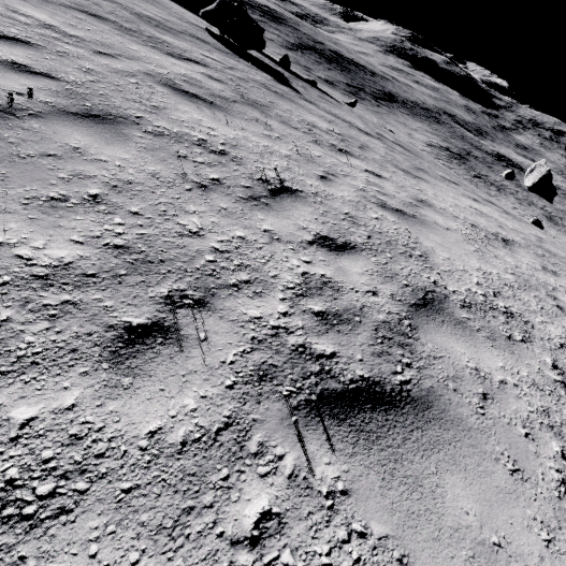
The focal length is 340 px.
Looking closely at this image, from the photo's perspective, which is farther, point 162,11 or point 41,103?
point 162,11

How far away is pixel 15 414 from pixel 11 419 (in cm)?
2

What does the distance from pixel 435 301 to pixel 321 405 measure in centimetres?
214

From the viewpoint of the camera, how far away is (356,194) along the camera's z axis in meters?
5.32

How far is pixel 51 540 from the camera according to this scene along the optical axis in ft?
4.11

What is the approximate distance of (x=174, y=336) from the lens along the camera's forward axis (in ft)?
6.80

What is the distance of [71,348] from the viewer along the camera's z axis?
1.80 meters

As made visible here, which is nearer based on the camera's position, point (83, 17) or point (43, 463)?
point (43, 463)

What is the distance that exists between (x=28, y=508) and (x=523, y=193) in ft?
228

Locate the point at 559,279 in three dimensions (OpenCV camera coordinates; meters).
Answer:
(5.46, -0.07, 6.48)

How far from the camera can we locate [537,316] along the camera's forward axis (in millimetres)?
4316

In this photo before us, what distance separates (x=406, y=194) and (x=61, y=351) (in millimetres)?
6568

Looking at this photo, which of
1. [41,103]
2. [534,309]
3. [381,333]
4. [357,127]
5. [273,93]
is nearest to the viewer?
[381,333]

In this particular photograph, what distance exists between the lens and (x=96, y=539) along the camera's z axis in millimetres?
1291

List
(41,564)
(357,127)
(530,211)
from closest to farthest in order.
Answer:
(41,564) → (357,127) → (530,211)

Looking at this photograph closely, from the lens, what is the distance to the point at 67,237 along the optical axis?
239 cm

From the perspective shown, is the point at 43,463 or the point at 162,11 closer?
the point at 43,463

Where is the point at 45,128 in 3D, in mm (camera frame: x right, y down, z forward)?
(-2228, -1468, 3322)

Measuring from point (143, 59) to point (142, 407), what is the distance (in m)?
6.85

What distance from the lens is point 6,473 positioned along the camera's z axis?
1.35 m

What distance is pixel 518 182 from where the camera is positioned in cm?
6082

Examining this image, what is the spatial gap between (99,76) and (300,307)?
4.50 m

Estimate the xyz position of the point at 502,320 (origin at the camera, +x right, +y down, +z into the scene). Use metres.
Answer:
(2.52, 0.42, 3.82)
